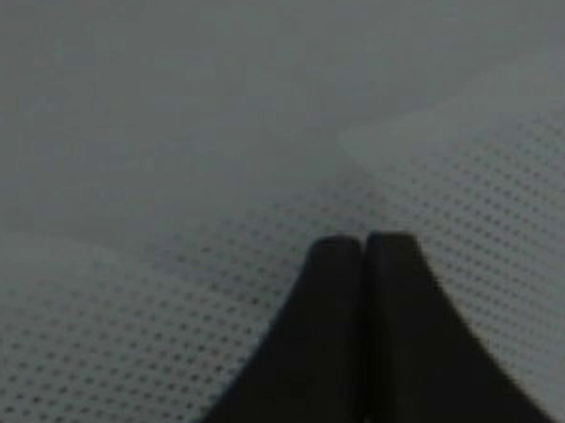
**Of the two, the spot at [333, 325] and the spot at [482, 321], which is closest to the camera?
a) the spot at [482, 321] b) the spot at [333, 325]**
b

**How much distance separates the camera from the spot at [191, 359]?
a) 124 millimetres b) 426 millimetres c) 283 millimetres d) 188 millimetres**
a

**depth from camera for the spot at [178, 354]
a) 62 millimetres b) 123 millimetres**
b

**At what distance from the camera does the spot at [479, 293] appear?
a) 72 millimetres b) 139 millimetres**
b

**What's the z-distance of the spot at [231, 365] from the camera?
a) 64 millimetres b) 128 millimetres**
b

